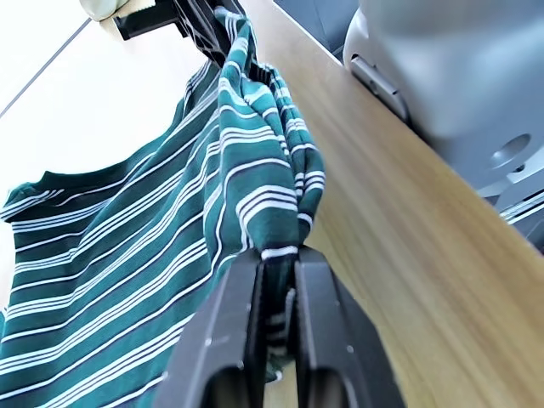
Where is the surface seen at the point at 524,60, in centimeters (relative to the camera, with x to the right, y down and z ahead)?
(10.0, -6.5, 10.1)

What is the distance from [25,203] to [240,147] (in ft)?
0.78

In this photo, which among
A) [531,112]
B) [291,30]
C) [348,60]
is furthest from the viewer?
[291,30]

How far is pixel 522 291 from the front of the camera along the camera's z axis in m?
0.09

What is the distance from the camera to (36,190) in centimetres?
22.2

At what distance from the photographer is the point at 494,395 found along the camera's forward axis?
8.7 cm

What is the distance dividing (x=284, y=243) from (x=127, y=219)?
0.570 ft

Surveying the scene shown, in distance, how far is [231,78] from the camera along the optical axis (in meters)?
0.13

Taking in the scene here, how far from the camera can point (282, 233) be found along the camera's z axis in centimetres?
8.1

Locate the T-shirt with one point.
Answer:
(128, 256)

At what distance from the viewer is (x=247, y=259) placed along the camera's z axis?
7.8cm

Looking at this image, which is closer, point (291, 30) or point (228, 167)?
point (228, 167)

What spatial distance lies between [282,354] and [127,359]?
117mm

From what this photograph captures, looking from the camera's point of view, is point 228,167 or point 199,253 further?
point 199,253

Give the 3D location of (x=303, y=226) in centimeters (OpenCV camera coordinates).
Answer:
(1.0, 0.2, 9.3)

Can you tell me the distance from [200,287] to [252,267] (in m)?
0.07

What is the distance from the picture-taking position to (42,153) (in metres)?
0.37

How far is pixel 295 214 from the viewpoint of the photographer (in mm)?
84
